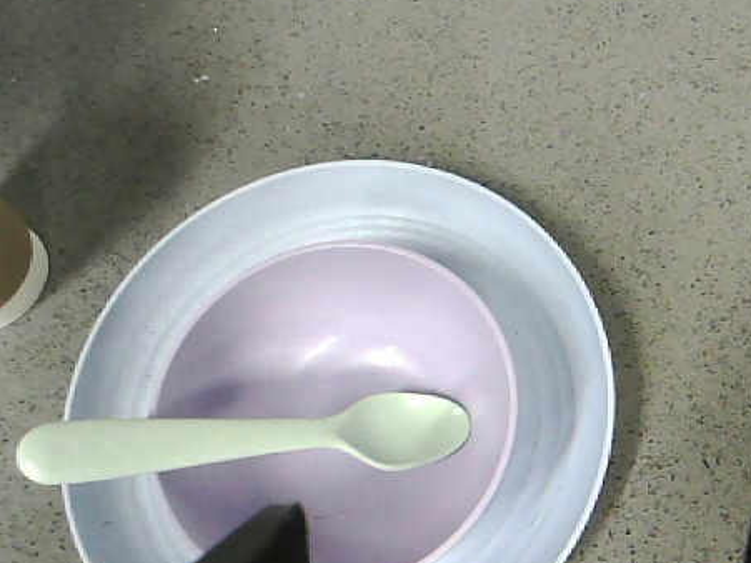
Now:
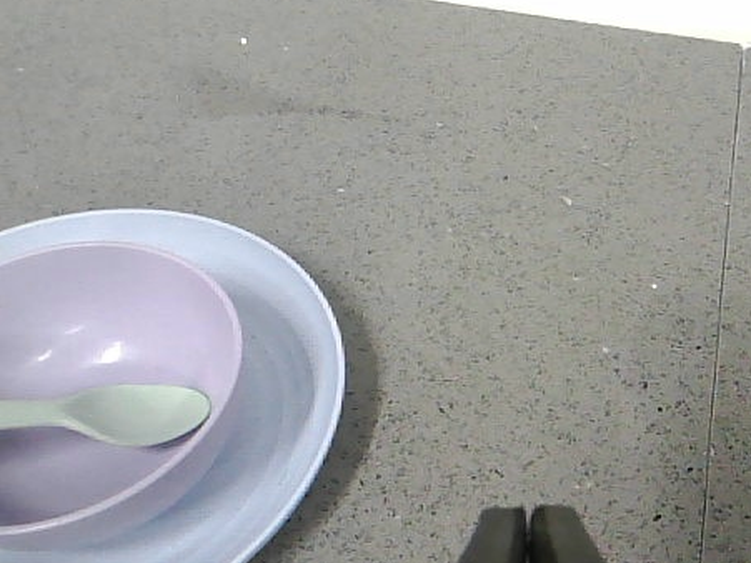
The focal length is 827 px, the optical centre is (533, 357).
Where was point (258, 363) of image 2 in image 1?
[521, 370]
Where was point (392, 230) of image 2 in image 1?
[681, 202]
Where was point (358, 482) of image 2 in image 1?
[607, 533]
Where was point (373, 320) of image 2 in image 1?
[645, 327]
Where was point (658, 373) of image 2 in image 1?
out of view
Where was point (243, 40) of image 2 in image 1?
out of view
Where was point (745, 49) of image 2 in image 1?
out of view
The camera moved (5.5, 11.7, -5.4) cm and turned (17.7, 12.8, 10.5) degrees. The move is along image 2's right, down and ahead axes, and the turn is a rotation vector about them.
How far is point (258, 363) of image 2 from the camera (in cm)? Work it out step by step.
In image 1: (521, 370)
Lens distortion: small
Corrected for the turn = (521, 370) rotated by (-17.7, -12.8, -10.5) degrees = (354, 660)
Parallax in y = 660 − 363 = 297 px
Pixels from centre = 660 − 357 = 303 px
Depth = (focal length × move down − pixels from centre × move ahead) ÷ parallax = (827 × 11.7 − 303 × (-5.4)) ÷ 297 = (9675.9 − (-1636.2)) ÷ 297 = 11312.1 ÷ 297 = 38.1 cm
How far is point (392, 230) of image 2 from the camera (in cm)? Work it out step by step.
In image 1: (681, 202)
Lens distortion: small
Corrected for the turn = (681, 202) rotated by (-17.7, -12.8, -10.5) degrees = (487, 453)
Parallax in y = 453 − 230 = 223 px
Pixels from centre = 453 − 357 = 96 px
Depth = (focal length × move down − pixels from centre × move ahead) ÷ parallax = (827 × 11.7 − 96 × (-5.4)) ÷ 223 = (9675.9 − (-518.4)) ÷ 223 = 10194.3 ÷ 223 = 45.7 cm
